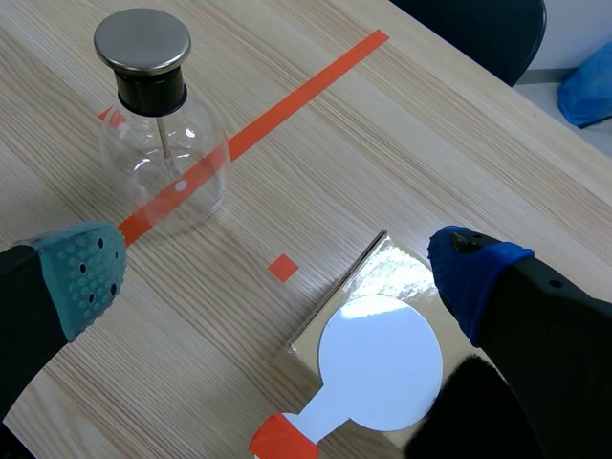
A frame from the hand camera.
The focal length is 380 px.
1. Tell me whether point (288,426) is closer to the camera than point (381,275).
[A] No [B] Yes
B
2. How far from the camera would you say point (416,319) is?
[A] 410 mm [B] 212 mm
B
3. Taking depth into account, what's the distance between point (299,335) and point (381,275)?
[A] 118 mm [B] 30 mm [C] 59 mm
C
4. How far off is point (120,155) from whoever took this picture?
[A] 1642 mm [B] 465 mm [C] 874 mm [D] 248 mm
D
5. I'm trying to figure out if point (431,232) or point (552,183) is closer to the camera. Which?
[A] point (431,232) [B] point (552,183)
A
6. Tell me how far into the scene point (299,335) sits, measured from the camera.
[A] 386 mm [B] 103 mm [C] 199 mm
C
